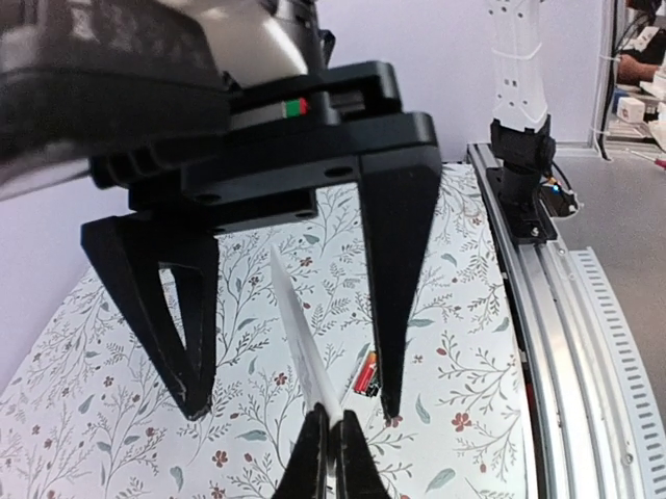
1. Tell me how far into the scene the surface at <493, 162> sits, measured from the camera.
60.7 centimetres
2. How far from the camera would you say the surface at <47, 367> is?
40.0 centimetres
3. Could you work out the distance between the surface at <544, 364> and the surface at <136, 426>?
43.9 centimetres
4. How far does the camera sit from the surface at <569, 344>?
30.7 centimetres
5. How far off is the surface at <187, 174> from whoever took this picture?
9.2 centimetres
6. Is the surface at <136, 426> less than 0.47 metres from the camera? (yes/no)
yes
